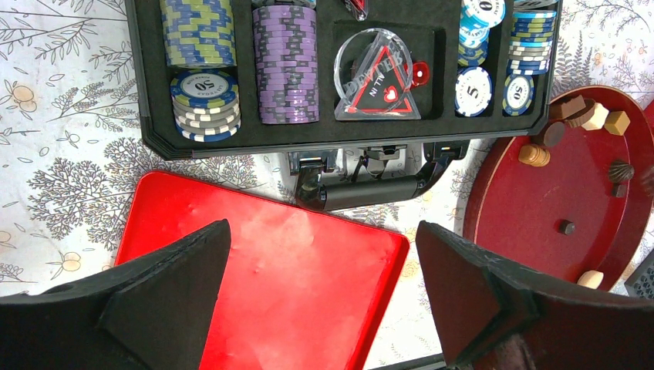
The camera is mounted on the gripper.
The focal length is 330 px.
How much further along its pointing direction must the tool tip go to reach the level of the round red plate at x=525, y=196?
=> 6.2 inches
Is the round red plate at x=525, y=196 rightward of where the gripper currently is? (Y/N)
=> Y
